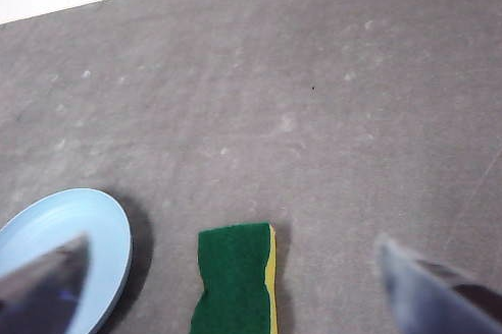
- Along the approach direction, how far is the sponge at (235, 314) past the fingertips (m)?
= 0.173
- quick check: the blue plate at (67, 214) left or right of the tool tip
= left
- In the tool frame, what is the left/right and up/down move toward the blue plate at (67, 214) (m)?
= left: 0.190, down: 0.176
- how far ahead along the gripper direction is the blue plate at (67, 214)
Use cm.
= 35.3
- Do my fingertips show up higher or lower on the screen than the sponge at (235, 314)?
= higher
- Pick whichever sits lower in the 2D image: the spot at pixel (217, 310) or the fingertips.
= the spot at pixel (217, 310)
